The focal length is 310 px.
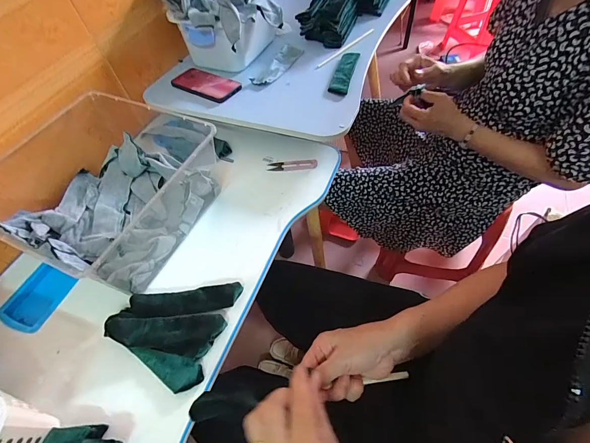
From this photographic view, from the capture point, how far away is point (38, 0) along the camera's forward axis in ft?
1.742

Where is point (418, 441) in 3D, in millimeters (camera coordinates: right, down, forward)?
(173, 308, 434)

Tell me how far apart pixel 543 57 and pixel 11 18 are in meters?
0.895

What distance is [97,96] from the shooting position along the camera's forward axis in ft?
2.031

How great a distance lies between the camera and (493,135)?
0.632m

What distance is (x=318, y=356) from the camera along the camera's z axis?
365 millimetres

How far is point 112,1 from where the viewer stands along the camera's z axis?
646 millimetres

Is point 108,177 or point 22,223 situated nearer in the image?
point 22,223

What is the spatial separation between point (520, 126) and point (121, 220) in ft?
2.585

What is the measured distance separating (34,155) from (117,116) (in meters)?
0.180

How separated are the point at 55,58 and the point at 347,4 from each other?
72.1cm

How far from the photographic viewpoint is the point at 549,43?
1.774ft

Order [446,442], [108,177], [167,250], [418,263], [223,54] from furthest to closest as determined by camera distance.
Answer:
1. [418,263]
2. [223,54]
3. [108,177]
4. [167,250]
5. [446,442]

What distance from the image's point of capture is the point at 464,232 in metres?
0.884

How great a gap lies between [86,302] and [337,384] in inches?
16.56

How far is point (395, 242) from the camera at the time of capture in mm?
954

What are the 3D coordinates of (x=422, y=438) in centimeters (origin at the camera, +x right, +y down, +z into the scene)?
(17.9, 30.4, 43.5)

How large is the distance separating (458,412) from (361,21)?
38.28 inches

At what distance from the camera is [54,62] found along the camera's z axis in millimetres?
575

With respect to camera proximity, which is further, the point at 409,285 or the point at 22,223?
the point at 409,285

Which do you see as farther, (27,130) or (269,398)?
(27,130)

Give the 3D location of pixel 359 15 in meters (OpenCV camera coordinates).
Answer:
(0.190, -0.604, 0.911)

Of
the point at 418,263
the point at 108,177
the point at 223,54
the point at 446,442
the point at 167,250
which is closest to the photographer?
the point at 446,442
